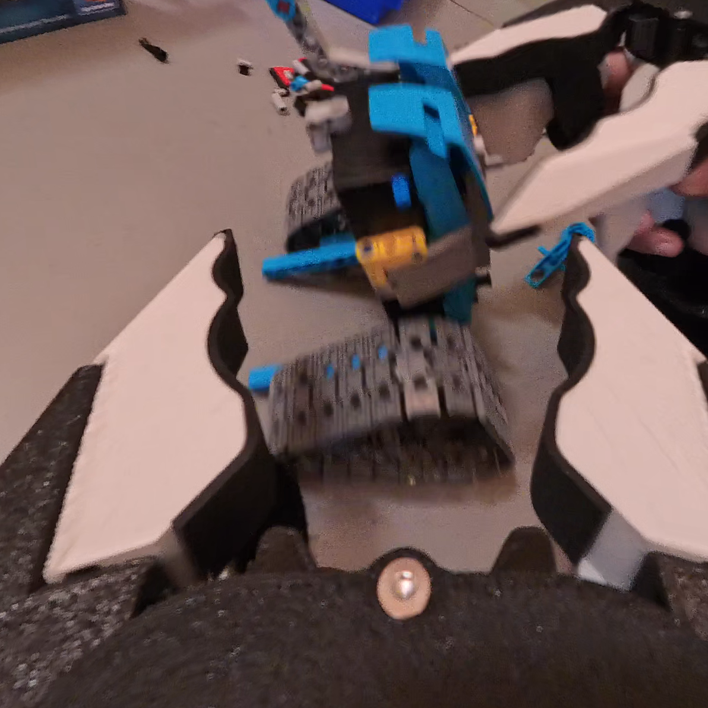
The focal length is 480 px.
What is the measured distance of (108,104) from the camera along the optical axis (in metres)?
0.303

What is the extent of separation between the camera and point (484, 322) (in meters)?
0.298

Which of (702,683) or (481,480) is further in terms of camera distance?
(481,480)

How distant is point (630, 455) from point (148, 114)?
342mm

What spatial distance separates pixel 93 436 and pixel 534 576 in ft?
0.214

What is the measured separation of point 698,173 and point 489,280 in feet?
0.312

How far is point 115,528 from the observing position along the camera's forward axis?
6.9 cm

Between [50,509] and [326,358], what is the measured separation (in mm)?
134

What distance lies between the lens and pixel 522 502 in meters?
0.248

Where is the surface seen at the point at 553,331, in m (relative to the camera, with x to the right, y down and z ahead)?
(0.137, -0.017, 0.310)

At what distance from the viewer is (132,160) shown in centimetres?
28.7

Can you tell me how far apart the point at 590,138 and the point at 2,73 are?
0.344 m

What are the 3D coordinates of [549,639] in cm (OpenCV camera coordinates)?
(2.0, 2.8, 5.1)

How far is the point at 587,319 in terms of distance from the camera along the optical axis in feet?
0.305

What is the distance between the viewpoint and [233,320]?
0.338 ft

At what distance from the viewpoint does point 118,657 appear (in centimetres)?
5.5

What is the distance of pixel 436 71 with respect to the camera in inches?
5.28

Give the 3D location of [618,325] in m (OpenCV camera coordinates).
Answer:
(0.053, -0.006, 0.090)
